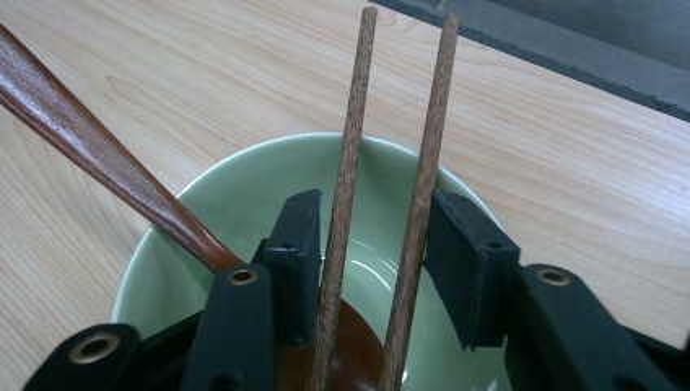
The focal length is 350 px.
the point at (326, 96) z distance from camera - 24cm
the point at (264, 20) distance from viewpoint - 28cm
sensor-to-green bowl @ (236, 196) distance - 13cm
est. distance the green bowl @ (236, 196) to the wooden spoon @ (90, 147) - 5cm
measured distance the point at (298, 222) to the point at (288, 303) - 2cm
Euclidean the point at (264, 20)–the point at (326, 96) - 10cm
